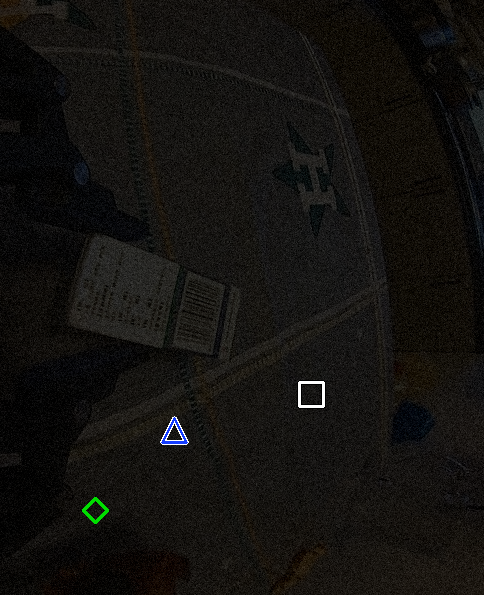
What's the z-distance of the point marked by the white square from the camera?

23.7 cm.

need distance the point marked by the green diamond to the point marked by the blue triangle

6.6 cm.

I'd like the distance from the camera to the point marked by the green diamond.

11.8 cm.

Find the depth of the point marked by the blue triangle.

15.4 cm.

